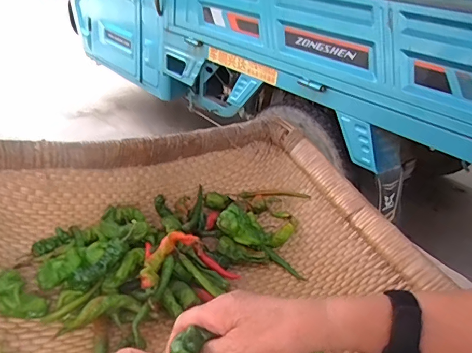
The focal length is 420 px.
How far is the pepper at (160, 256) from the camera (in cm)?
52.1
